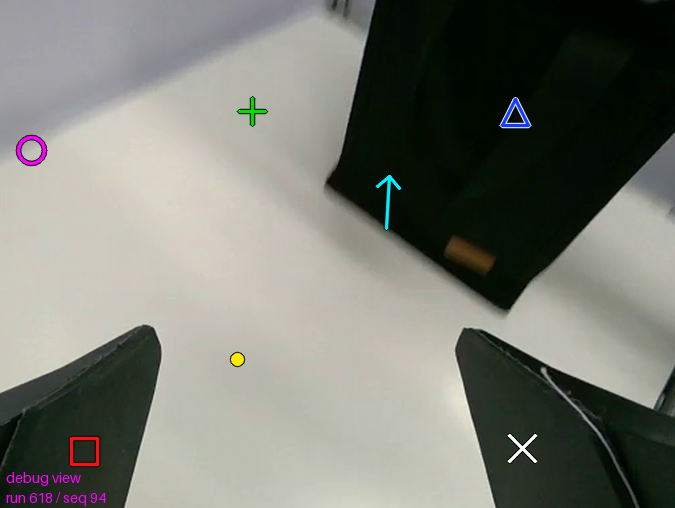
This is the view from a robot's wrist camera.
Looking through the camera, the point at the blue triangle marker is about 39 cm away.
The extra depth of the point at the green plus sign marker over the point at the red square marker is 60 cm.
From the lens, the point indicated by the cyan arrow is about 55 cm away.
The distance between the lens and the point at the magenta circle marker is 60 cm.
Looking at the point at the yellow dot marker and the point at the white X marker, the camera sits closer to the point at the white X marker.
